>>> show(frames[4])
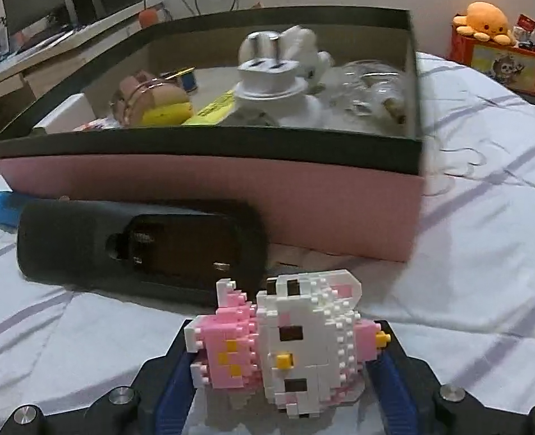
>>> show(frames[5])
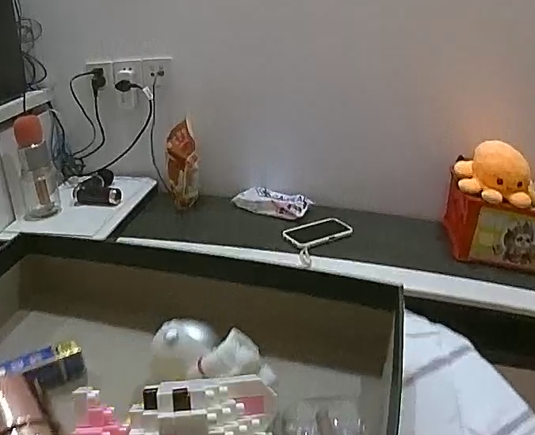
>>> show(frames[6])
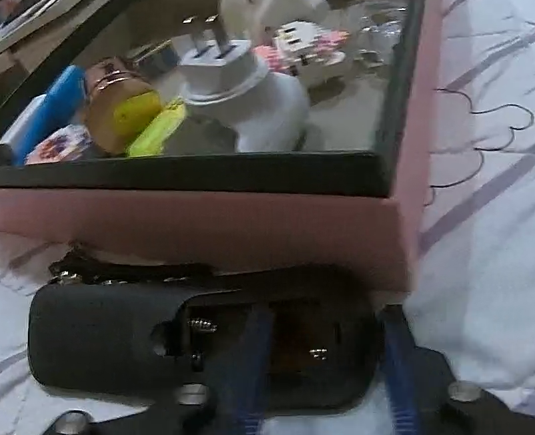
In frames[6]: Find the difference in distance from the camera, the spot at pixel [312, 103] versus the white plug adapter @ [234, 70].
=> ~53 millimetres.
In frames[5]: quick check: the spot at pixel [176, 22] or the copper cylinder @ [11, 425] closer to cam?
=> The copper cylinder @ [11, 425].
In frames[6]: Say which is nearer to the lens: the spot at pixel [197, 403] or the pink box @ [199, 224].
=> The spot at pixel [197, 403].
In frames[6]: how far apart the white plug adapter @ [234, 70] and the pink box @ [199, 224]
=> ~58 millimetres.
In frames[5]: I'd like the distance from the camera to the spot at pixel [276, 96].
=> ~1227 millimetres.
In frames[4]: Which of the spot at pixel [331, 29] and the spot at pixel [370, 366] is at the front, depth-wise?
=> The spot at pixel [370, 366].
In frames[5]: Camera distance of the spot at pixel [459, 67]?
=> ~1122 millimetres.
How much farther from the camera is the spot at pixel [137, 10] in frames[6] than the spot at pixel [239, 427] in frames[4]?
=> 236 millimetres.
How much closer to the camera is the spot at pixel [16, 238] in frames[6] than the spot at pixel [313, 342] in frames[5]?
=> 69 millimetres.
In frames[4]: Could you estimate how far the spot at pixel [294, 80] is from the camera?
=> ~162 millimetres.
